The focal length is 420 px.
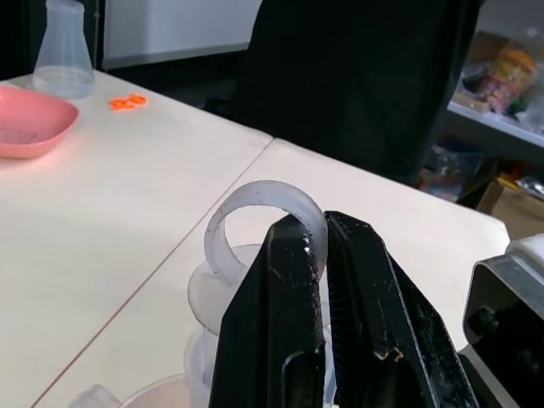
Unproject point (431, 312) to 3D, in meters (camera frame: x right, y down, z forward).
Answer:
(0.026, 0.018, 0.070)

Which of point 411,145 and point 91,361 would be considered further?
point 411,145

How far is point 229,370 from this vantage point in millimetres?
62

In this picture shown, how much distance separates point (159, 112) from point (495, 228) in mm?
557

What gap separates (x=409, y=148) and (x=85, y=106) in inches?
21.27

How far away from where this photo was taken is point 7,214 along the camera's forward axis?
387 millimetres

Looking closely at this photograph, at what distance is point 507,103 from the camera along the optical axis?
144.2cm

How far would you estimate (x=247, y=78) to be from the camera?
2.542ft

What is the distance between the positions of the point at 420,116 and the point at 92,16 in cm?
73.5

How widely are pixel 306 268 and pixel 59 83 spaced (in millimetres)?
630

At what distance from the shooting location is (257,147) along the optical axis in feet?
2.155

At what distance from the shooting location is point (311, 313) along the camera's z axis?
0.211 feet

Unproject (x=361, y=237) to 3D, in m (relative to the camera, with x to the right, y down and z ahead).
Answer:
(0.017, 0.007, 0.082)

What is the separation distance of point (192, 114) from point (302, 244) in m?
0.644

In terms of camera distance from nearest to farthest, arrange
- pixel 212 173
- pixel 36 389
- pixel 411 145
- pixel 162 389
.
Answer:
pixel 162 389 < pixel 36 389 < pixel 212 173 < pixel 411 145

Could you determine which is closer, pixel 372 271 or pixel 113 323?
pixel 372 271

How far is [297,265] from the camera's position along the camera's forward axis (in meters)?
0.073

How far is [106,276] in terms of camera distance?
1.179ft

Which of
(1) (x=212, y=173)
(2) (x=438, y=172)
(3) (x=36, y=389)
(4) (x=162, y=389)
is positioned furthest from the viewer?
(2) (x=438, y=172)

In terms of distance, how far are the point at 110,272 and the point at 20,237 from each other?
0.088 metres

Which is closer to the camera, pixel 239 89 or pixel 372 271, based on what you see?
pixel 372 271

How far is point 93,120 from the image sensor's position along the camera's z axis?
575 millimetres

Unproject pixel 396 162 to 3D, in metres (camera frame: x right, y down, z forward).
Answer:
(0.225, -0.076, 0.759)
